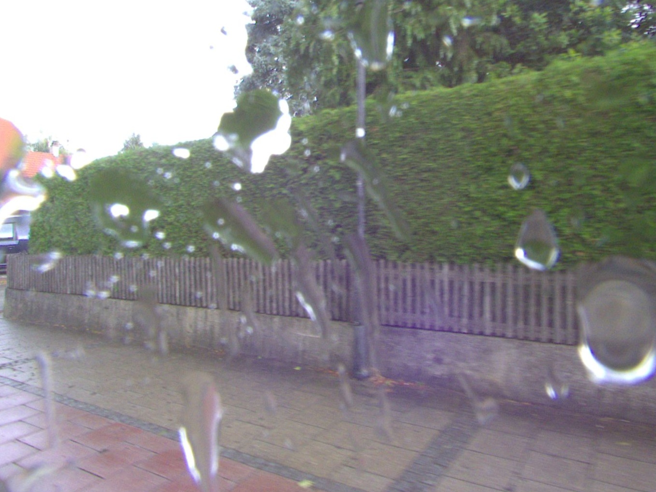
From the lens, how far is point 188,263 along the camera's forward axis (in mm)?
5927

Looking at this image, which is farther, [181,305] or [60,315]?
[60,315]

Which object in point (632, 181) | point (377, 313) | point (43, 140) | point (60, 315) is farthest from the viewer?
point (43, 140)

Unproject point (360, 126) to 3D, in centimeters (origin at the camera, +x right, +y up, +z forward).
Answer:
(31, 107, 438)

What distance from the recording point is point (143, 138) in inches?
2561

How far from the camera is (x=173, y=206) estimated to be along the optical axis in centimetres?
607

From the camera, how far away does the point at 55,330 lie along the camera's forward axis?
7.26 meters

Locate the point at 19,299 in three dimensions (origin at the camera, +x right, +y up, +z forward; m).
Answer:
(-5.37, -0.89, 8.45)

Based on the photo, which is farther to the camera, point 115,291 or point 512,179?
point 115,291

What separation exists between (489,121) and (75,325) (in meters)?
6.54

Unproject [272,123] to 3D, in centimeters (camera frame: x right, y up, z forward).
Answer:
(-62, 132, 534)

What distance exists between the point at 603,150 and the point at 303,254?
2.87 metres

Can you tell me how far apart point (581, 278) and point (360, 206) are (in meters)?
1.89

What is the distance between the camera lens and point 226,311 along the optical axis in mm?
5543

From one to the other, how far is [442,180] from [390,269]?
3.02 ft

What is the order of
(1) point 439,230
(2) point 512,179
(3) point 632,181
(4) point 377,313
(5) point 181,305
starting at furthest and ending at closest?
(5) point 181,305 > (4) point 377,313 > (1) point 439,230 > (2) point 512,179 > (3) point 632,181

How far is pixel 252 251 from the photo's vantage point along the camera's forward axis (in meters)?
5.45

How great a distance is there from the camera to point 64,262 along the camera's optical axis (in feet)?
25.0

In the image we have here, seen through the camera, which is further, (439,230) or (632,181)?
(439,230)

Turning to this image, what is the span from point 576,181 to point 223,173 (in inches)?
147

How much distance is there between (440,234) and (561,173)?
1.05 metres

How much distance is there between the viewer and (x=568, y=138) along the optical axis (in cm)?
345

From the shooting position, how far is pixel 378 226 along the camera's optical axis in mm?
4384
